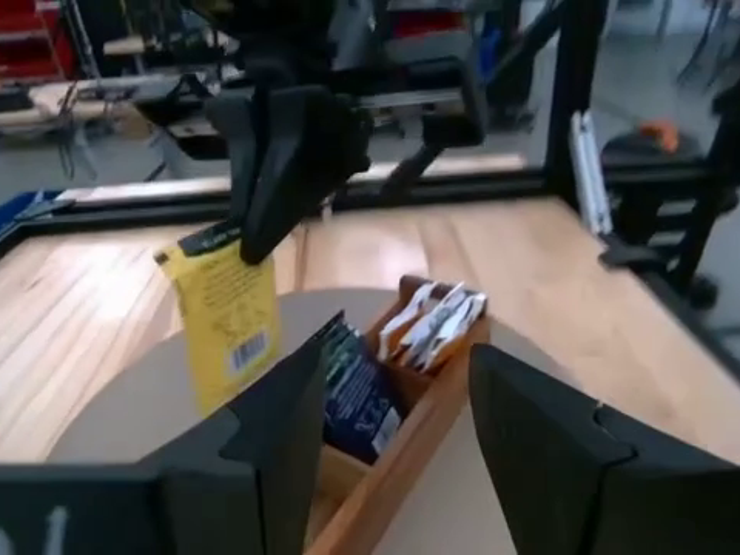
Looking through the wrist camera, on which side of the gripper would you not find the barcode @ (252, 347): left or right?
Right
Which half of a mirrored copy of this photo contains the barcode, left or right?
Right
